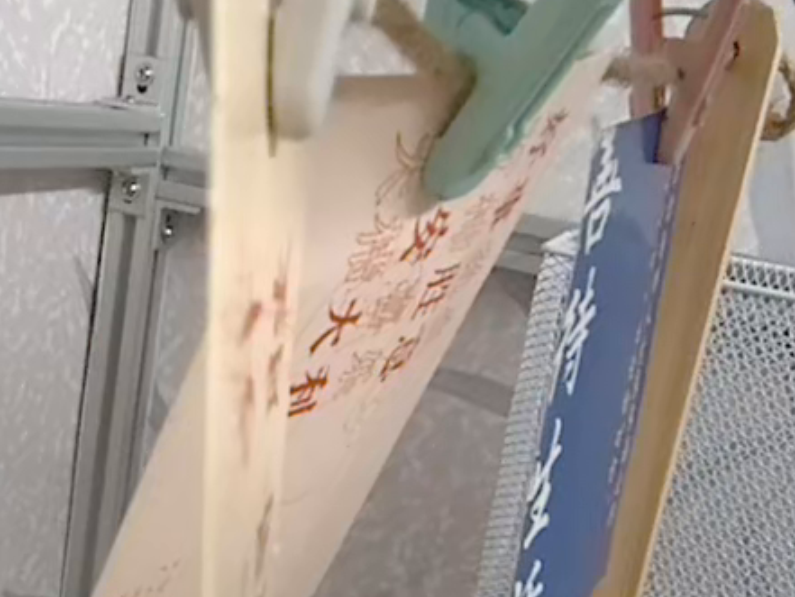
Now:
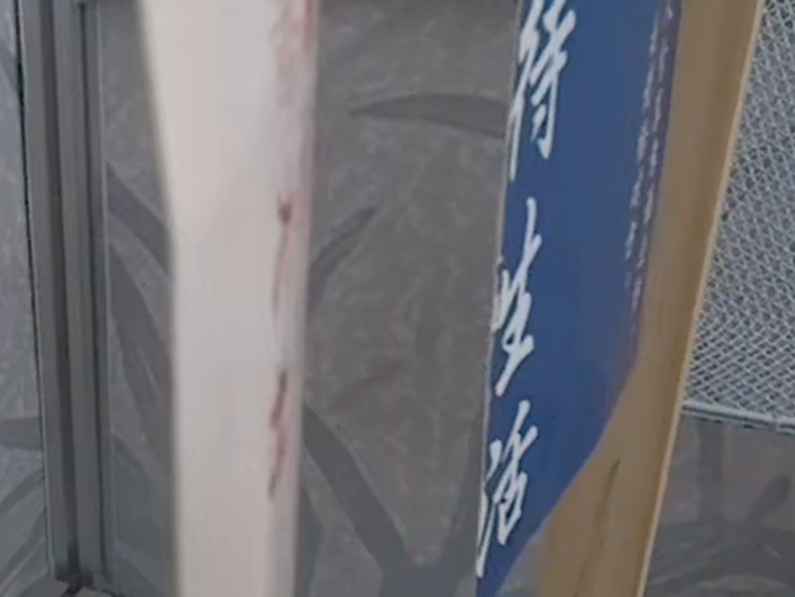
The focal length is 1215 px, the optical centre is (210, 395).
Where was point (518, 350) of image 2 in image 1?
[538, 540]
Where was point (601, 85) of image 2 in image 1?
[609, 369]
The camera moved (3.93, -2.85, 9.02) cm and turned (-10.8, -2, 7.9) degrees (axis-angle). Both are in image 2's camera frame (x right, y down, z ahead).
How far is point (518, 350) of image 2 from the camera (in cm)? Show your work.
Same point in image 1: (538, 540)
Lens distortion: small, but non-square pixels can throw off triangulation
Depth by eye ≈ 21.2 cm
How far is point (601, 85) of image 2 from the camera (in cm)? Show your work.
Same point in image 1: (609, 369)
Lens distortion: small, but non-square pixels can throw off triangulation
Depth by eye ≈ 20.1 cm
